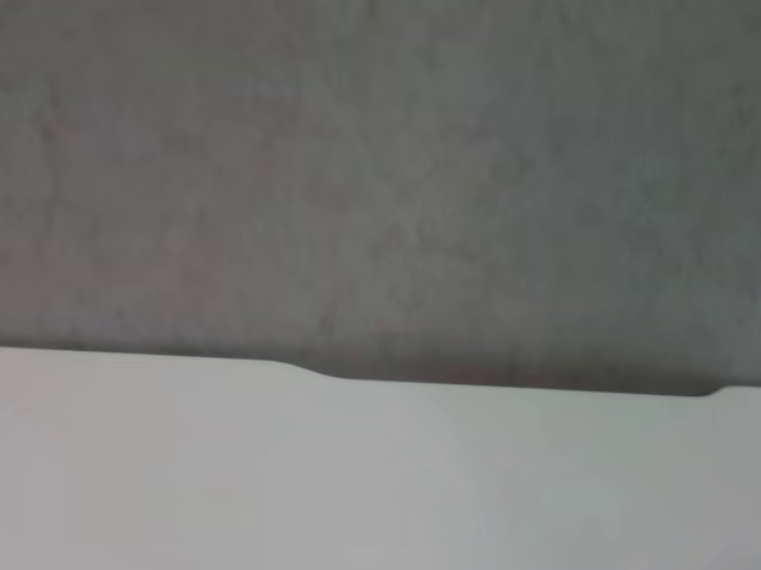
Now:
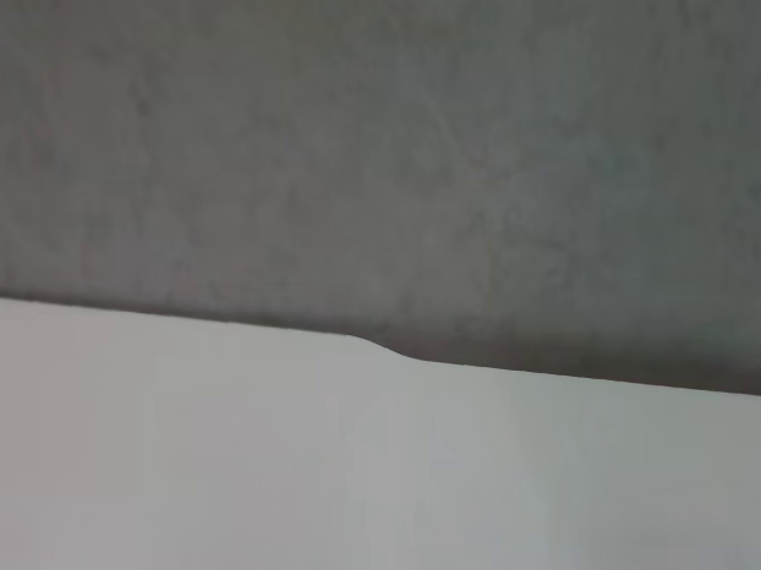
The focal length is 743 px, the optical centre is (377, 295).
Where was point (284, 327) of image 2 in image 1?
[201, 356]
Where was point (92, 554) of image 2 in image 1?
out of view
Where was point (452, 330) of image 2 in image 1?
[375, 349]
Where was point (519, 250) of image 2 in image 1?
[434, 260]
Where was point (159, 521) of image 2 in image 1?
[67, 534]
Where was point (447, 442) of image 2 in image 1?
[377, 446]
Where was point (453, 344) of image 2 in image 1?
[377, 364]
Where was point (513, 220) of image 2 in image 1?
[426, 231]
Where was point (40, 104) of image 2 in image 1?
out of view
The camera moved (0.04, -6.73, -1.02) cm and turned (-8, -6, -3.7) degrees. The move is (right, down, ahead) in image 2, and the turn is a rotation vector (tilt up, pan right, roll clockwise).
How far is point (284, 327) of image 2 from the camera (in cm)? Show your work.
In image 1: (201, 356)
Lens distortion: small
Corrected for the turn = (201, 356) rotated by (8, 6, 3.7) degrees = (281, 243)
Shift in y = 243 - 327 = -84 px
Pixels from centre = 243 - 295 = -52 px
Depth = (focal length · move down - pixels from centre · move ahead) / shift = (743 · (-6.73) - (-52) · (-1.02)) / (-84) = (-5000.39 - 53.04) / (-84) = -5053.43 / (-84) = 60.2 cm
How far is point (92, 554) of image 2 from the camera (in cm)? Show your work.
In image 1: out of view, so can't triangulate
Estimated depth ≈ 38.4 cm
